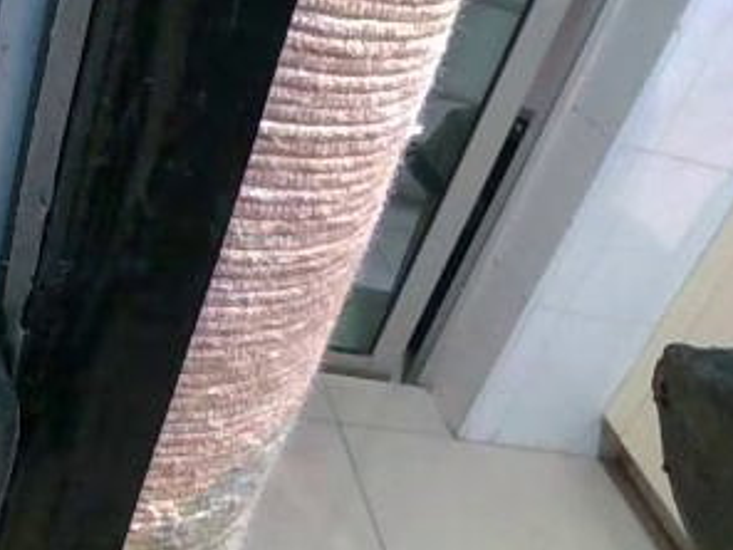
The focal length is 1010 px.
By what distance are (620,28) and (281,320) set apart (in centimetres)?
113.0

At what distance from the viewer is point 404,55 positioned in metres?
0.084

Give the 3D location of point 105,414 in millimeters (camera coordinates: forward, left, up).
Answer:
(93, 25, -13)

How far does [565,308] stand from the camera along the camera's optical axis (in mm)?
1265

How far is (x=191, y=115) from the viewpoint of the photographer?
0.256ft

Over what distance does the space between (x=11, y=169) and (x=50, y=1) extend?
0.016 metres

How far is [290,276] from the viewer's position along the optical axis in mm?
92

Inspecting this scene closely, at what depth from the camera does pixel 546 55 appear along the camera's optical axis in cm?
120.0

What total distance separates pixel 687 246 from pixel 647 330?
12.7cm

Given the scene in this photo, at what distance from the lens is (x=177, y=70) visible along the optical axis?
0.249 ft

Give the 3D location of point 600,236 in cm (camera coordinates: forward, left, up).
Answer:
(121.4, -27.3, 4.3)

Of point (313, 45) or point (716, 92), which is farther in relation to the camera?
point (716, 92)

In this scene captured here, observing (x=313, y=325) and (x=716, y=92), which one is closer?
(x=313, y=325)

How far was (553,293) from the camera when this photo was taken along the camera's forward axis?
1.248 meters

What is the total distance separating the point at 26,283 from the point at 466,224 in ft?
4.010

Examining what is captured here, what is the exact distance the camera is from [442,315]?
138.2 centimetres

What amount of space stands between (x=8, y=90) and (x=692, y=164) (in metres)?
1.176

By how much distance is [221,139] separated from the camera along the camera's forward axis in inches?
3.20

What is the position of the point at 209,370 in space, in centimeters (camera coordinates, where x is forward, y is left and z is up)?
(9.4, 1.5, -0.9)

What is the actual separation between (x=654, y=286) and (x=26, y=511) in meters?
1.241
